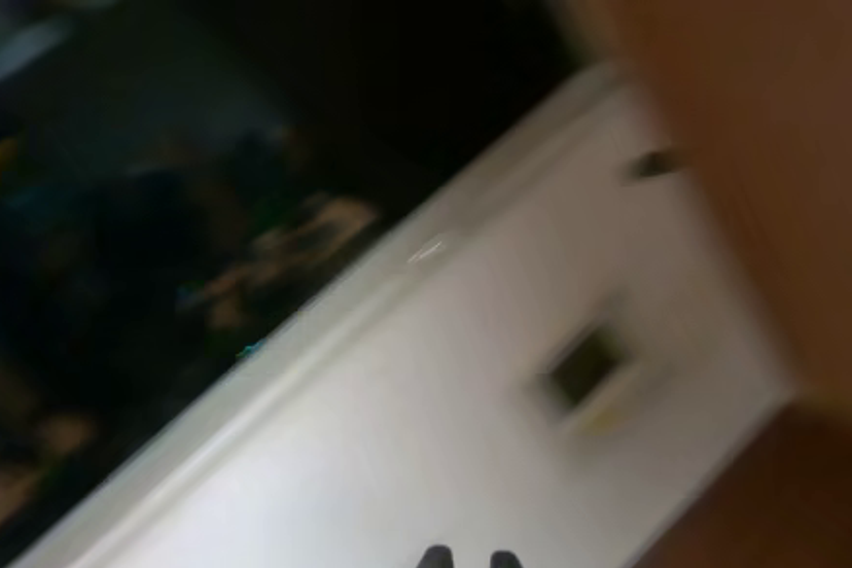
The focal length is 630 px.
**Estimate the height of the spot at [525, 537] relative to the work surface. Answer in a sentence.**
Its height is 0.123 metres.

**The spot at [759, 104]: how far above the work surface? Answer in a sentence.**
Its height is 0.341 metres.

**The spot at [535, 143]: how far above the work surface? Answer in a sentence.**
Its height is 0.389 metres.

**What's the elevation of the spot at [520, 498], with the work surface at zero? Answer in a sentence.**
Its height is 0.160 metres.

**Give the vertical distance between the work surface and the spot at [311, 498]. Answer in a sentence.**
It's 0.297 metres up.

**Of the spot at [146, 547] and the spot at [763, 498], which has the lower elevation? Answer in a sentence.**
The spot at [763, 498] is lower.

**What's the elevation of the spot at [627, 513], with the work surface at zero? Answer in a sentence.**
Its height is 0.054 metres.

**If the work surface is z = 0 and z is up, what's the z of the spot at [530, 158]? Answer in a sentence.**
Its height is 0.384 metres.

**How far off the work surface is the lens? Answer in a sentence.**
The camera is at 0.525 metres.

